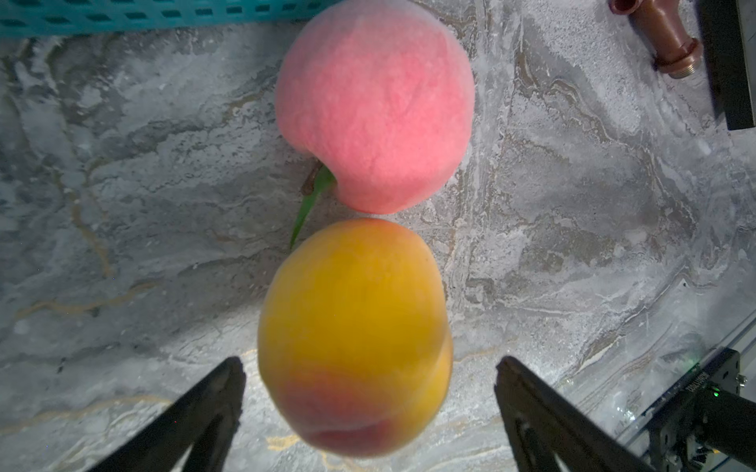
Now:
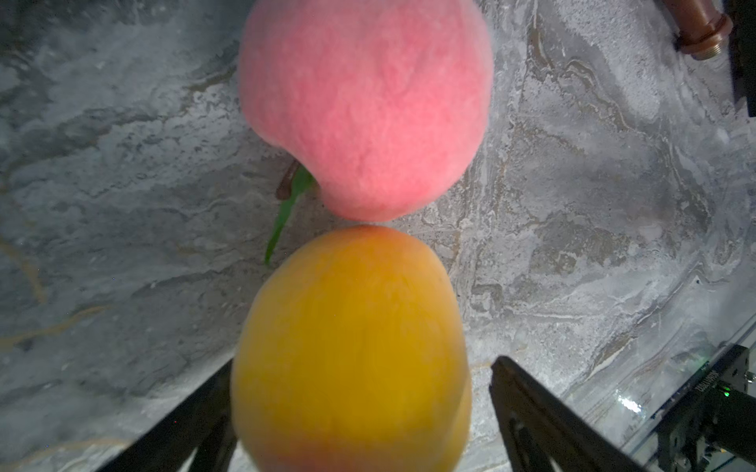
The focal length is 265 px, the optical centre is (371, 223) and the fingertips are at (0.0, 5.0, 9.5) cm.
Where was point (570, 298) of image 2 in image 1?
[559, 295]
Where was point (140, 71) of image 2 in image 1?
[192, 91]
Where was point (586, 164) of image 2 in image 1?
[571, 172]
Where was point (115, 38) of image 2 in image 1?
[174, 65]
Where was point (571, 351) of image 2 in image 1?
[560, 345]
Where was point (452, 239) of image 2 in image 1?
[448, 236]
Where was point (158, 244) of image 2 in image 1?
[200, 232]
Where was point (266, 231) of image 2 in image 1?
[288, 223]
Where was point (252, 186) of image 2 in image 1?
[277, 186]
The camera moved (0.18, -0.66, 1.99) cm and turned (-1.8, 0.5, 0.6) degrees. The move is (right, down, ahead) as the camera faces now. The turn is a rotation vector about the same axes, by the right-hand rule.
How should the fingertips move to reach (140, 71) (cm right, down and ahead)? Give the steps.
Same point in image 1: (192, 91)
Lens distortion: small
Corrected for the turn = (192, 91) rotated by (1.8, -0.5, -0.6) degrees = (184, 82)
Parallax in x = 184 − 140 = 44 px
Pixels from centre = 184 − 371 = -187 px
Depth = (focal length × move right − pixels from centre × move ahead) / parallax = (265 × 0.18 − (-187) × 1.99) / 44 = (47.7 − (-372.13)) / 44 = 419.83 / 44 = 9.5 cm
Right of the camera ≈ -8.4 cm
Down from the camera ≈ -5.2 cm
Offset = (right, down, depth) − fingertips = (-8.4, -5.2, 9.5) − (0.0, 5.0, 9.5) = (-8.4, -10.2, 0.0) cm
Between the fingers? no
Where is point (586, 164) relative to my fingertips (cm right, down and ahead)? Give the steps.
Same point in image 1: (571, 172)
Lens distortion: small
Corrected for the turn = (571, 172) rotated by (1.8, -0.5, -0.6) degrees = (568, 162)
Parallax in x = 568 − 586 = -18 px
Pixels from centre = 568 − 371 = 197 px
Depth = (focal length × move right − pixels from centre × move ahead) / parallax = (265 × 0.18 − 197 × 1.99) / (-18) = (47.7 − 392.03) / (-18) = -344.33 / (-18) = 19.1 cm
Right of the camera ≈ 15.5 cm
Down from the camera ≈ -4.0 cm
Offset = (right, down, depth) − fingertips = (15.5, -4.0, 19.1) − (0.0, 5.0, 9.5) = (15.5, -9.0, 9.6) cm
Between the fingers? no
